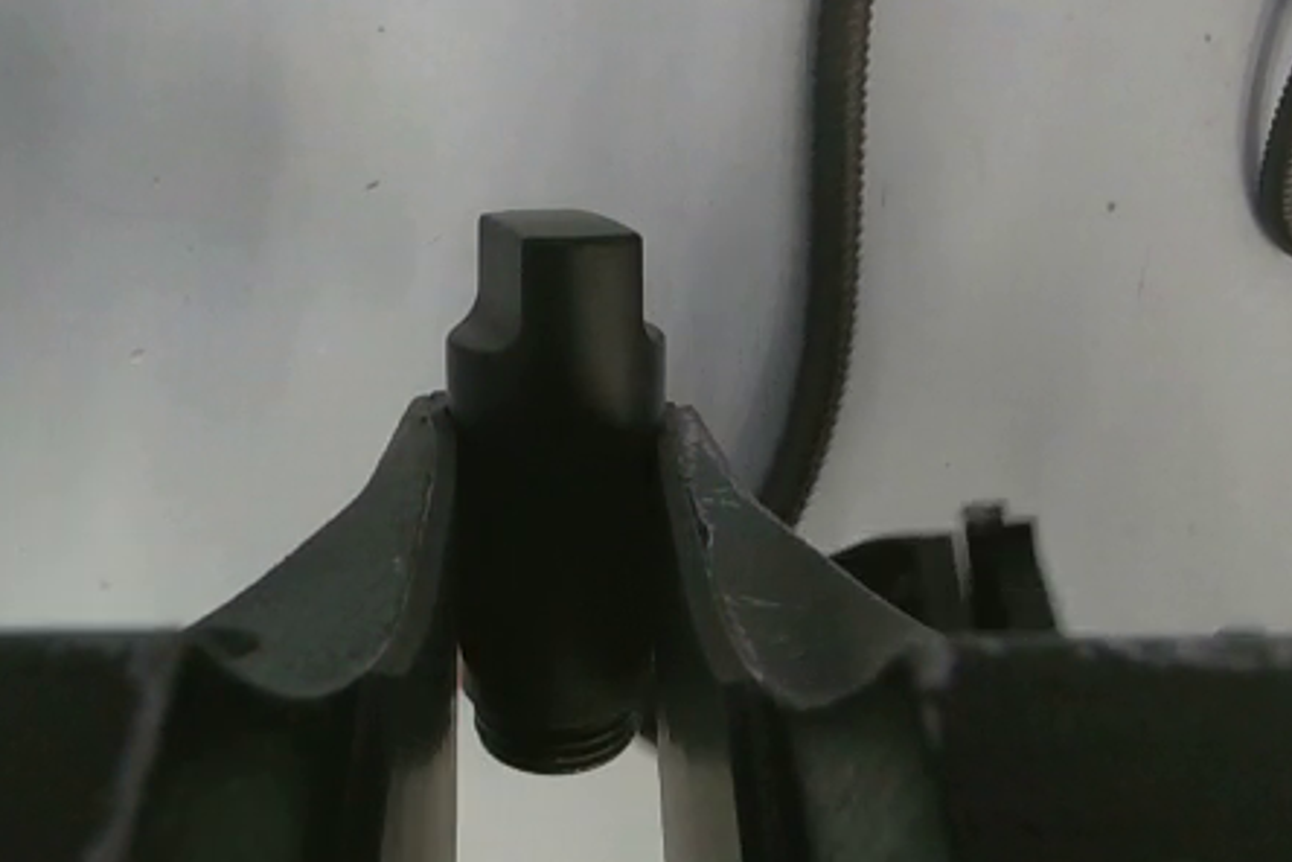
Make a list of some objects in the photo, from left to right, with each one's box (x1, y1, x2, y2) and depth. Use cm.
1. black plastic part: [448, 213, 663, 775]; 12.3 cm
2. black plastic part: [832, 533, 972, 632]; 25.2 cm
3. black plastic part: [963, 504, 1059, 632]; 24.0 cm

